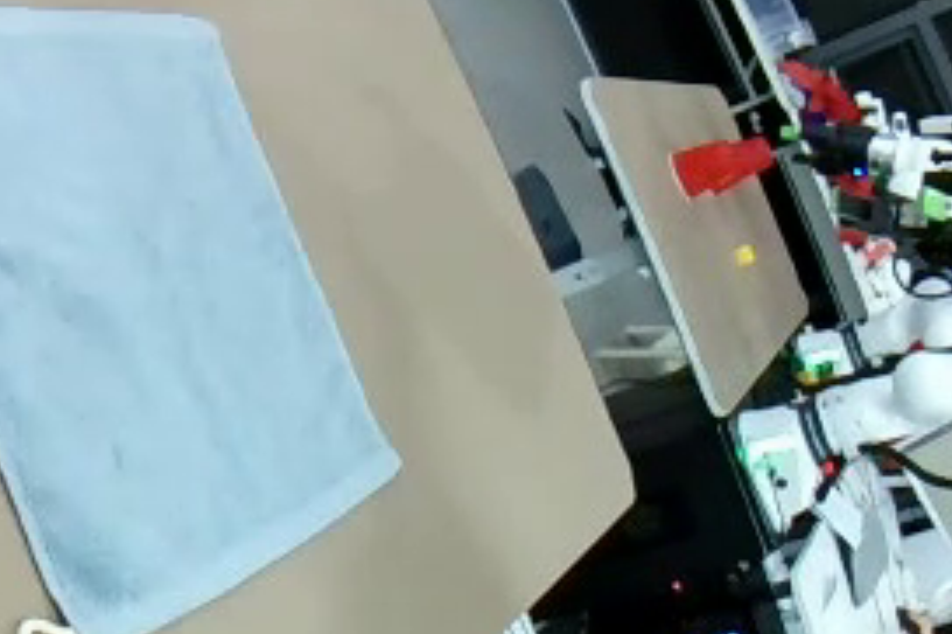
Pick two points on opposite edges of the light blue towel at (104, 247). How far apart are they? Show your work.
Actual size ≈ 34.7 cm
Edge pixels: (2, 9), (245, 575)
Size in pixels = sqrt((245 - 2)^2 + (575 - 9)^2) = 616 px
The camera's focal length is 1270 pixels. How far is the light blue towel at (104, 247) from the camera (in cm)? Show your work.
Depth = focal length * actual size / size in pixels = 1270 * 34.7 / 616 = 71.5 cm
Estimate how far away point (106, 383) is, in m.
0.65
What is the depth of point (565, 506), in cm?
107.8
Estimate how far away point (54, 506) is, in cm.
59.1
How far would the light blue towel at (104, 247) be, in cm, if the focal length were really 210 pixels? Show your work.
Depth = focal length * actual size / size in pixels = 210 * 34.7 / 616 = 11.8 cm
